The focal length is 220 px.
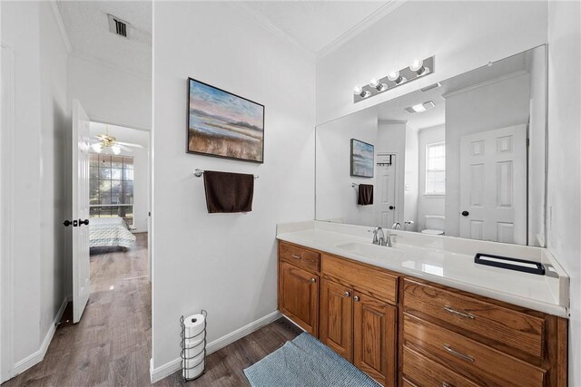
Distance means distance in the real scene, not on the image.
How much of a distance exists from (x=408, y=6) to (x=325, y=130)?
1146mm

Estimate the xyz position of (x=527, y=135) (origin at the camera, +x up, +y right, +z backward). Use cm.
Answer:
(33, 134, -127)

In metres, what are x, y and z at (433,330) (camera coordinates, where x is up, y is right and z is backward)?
(-0.66, 0.69, -1.08)

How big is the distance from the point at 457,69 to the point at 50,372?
11.1ft

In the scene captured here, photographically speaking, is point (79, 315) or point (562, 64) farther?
point (79, 315)

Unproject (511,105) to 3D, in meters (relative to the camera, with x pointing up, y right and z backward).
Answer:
(0.52, 1.30, -1.32)

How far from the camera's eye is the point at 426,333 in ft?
3.62

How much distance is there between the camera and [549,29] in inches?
44.5

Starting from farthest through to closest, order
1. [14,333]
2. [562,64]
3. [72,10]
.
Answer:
[72,10]
[14,333]
[562,64]

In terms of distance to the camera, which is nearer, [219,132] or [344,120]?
[219,132]

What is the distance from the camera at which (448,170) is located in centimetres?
156

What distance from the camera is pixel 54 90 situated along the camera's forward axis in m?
1.97

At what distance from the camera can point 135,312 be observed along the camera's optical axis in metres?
2.25

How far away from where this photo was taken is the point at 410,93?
1703 mm

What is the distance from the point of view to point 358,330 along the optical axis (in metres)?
1.43

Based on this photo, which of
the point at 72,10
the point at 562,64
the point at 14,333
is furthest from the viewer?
the point at 72,10

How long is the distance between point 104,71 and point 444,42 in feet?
11.2

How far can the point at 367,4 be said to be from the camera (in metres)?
1.83

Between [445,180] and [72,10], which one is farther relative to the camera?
[72,10]

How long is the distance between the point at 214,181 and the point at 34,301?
1472 mm

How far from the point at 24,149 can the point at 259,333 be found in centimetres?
218

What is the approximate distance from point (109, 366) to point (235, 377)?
89 cm

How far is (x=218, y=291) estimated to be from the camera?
5.75ft
